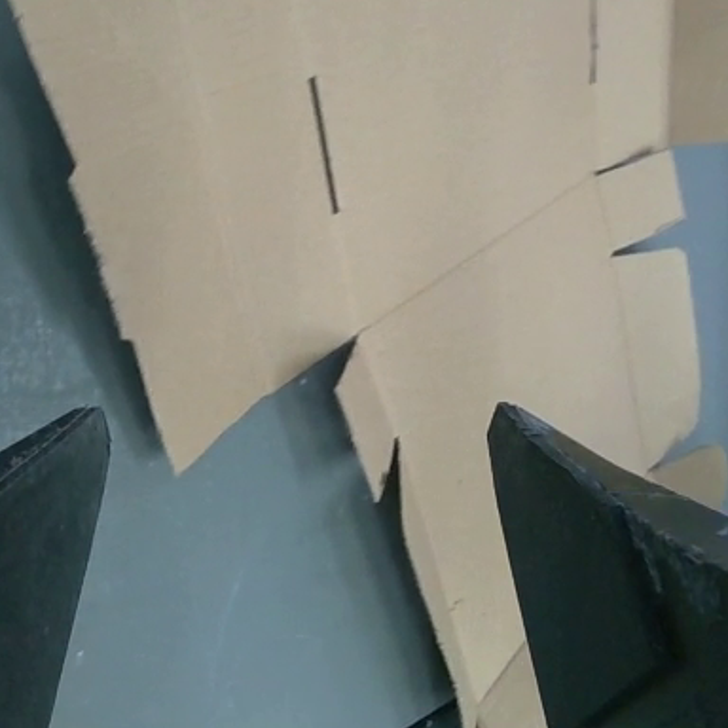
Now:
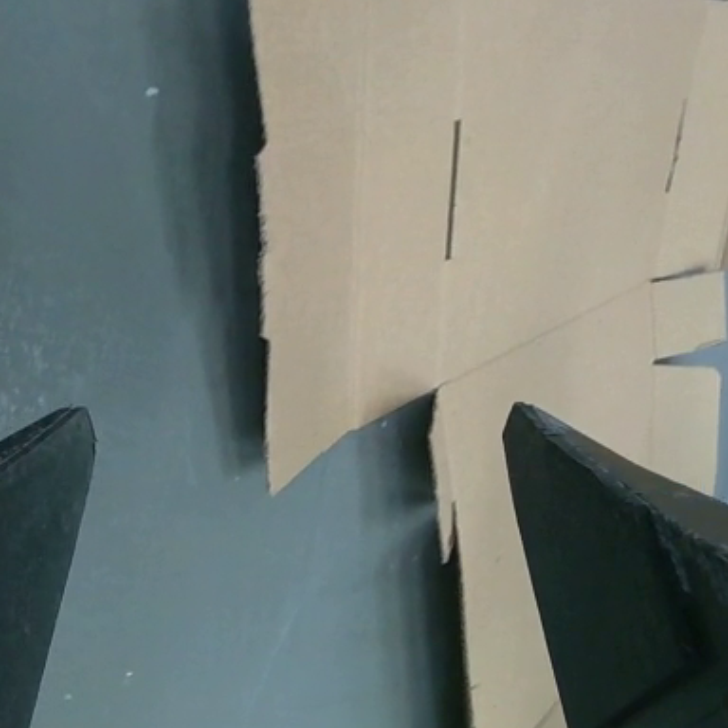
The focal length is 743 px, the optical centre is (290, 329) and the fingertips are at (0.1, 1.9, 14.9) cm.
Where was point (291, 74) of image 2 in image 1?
[92, 91]
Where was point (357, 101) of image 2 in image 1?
[184, 92]
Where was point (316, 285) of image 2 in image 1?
[177, 276]
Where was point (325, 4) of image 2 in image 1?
[116, 13]
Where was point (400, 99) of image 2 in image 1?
[235, 76]
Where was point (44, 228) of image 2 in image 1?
out of view
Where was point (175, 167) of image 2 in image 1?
[17, 197]
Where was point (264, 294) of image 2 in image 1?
[112, 302]
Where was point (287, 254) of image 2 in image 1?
[130, 259]
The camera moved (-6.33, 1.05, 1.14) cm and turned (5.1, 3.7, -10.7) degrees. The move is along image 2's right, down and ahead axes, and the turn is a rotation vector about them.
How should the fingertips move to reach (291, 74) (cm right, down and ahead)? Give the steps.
Same point in image 1: (92, 91)
Lens distortion: small
Corrected for the turn = (92, 91) rotated by (-5.1, -3.7, 10.7) degrees = (87, 122)
Shift in x = 87 - 291 = -204 px
Pixels from centre = 87 - 290 = -203 px
Depth = (focal length * move right - pixels from centre * move ahead) / shift = (743 * (-6.33) - (-203) * 1.14) / (-204) = (-4703.19 - (-231.42)) / (-204) = -4471.77 / (-204) = 21.9 cm
Right of the camera = (x - centre x) * depth / focal length = (291 - 290) * 21.9 / 743 = 0.0 cm
Down from the camera = (y - centre y) * depth / focal length = (74 - 329) * 21.9 / 743 = -7.5 cm
Offset = (right, down, depth) - fingertips = (0.0, -7.5, 21.9) - (0.1, 1.9, 14.9) = (-0.1, -9.4, 7.0) cm
Between the fingers? no
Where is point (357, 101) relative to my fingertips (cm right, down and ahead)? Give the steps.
Same point in image 1: (184, 92)
Lens distortion: small
Corrected for the turn = (184, 92) rotated by (-5.1, -3.7, 10.7) degrees = (177, 141)
Shift in x = 177 - 357 = -180 px
Pixels from centre = 177 - 290 = -113 px
Depth = (focal length * move right - pixels from centre * move ahead) / shift = (743 * (-6.33) - (-113) * 1.14) / (-180) = (-4703.19 - (-128.82)) / (-180) = -4574.37 / (-180) = 25.4 cm
Right of the camera = (x - centre x) * depth / focal length = (357 - 290) * 25.4 / 743 = 2.3 cm
Down from the camera = (y - centre y) * depth / focal length = (101 - 329) * 25.4 / 743 = -7.8 cm
Offset = (right, down, depth) - fingertips = (2.3, -7.8, 25.4) - (0.1, 1.9, 14.9) = (2.2, -9.7, 10.5) cm
Between the fingers? no
